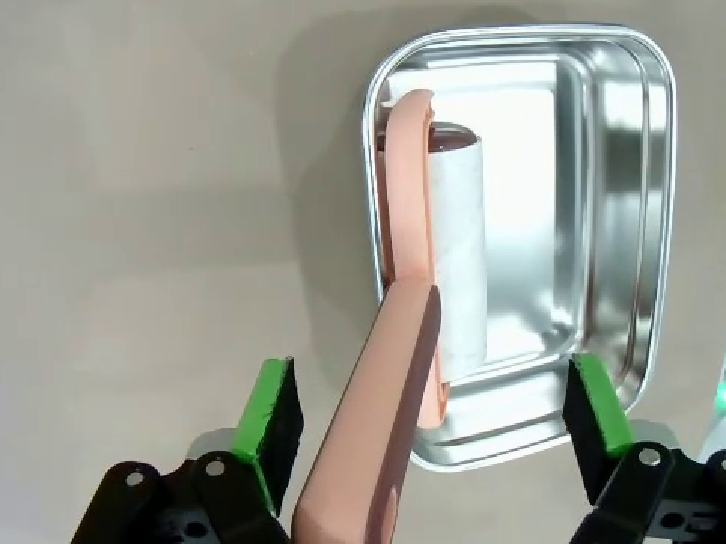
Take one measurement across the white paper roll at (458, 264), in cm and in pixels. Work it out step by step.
True size ≈ 10.4 cm
Edges: (455, 123), (461, 375)
Apparent size = √((461 − 455)² + (375 − 123)²) = 252 px
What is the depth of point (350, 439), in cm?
11.7
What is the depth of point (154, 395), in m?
0.241
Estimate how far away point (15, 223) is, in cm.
19.9
